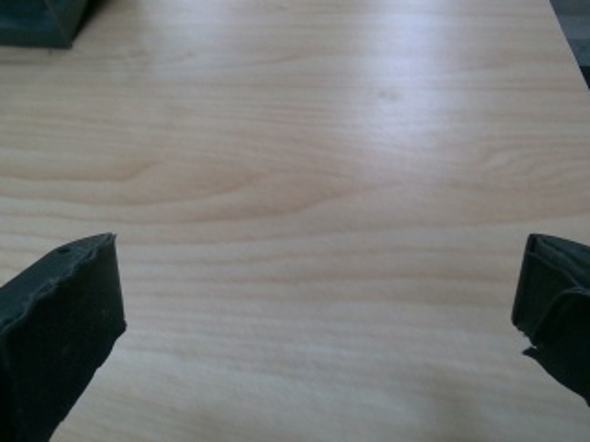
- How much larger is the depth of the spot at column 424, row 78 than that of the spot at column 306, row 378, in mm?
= 91
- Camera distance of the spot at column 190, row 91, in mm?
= 221
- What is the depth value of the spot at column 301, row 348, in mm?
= 127
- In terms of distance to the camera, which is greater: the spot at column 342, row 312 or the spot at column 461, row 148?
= spot at column 461, row 148
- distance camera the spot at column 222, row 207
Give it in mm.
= 166
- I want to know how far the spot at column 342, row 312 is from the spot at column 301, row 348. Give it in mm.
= 18
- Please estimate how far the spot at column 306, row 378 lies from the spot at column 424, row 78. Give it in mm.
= 166
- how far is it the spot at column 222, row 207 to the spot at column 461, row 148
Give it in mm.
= 108
